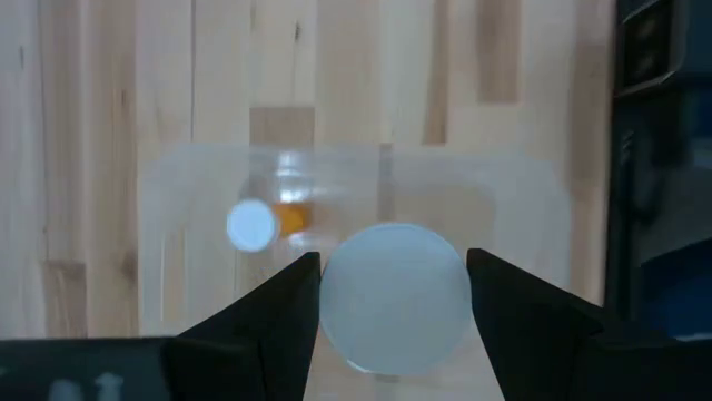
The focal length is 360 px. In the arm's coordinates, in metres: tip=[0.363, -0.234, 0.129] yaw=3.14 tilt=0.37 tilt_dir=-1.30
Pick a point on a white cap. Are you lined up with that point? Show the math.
White cap: pixel (391, 292)
Where the gripper would land: (392, 267)
Offset right in the image ≈ 0.000 m
Offset up in the image ≈ -0.006 m
Image right, in the arm's axes = (cos(yaw), sin(yaw)) = (cos(3.14), sin(3.14)) = (-1.000, 0.002)
Image up, in the arm's axes = (-sin(yaw), cos(yaw)) = (-0.002, -1.000)
Move = offset right × image right + offset up × image up = 0.000 × (-1.000, 0.002) + (-0.006) × (-0.002, -1.000) = (0.000, 0.006) m
Target = tip + move = (0.363, -0.234) + (0.000, 0.006) = (0.363, -0.228) m
Distance to move = √(0.000² + 0.006²) = 0.006 m
Lined up (within 0.02 m)? 0.006 < 0.02, so yes
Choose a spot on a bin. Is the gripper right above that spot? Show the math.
Bin: pixel (178, 201)
Where the gripper would land: (392, 267)
Offset right in the image ≈ -0.154 m
Offset up in the image ≈ 0.023 m
Image right, in the arm's axes = (cos(yaw), sin(yaw)) = (cos(3.14), sin(3.14)) = (-1.000, 0.002)
Image up, in the arm's axes = (-sin(yaw), cos(yaw)) = (-0.002, -1.000)
Move = offset right × image right + offset up × image up = -0.154 × (-1.000, 0.002) + 0.023 × (-0.002, -1.000) = (0.154, -0.023) m
Target = tip + move = (0.363, -0.234) + (0.154, -0.023) = (0.517, -0.257) m
Distance to move = √(0.154² + (-0.023)²) = 0.156 m
Lined up (within 0.02 m)? 0.156 ≥ 0.02, so no
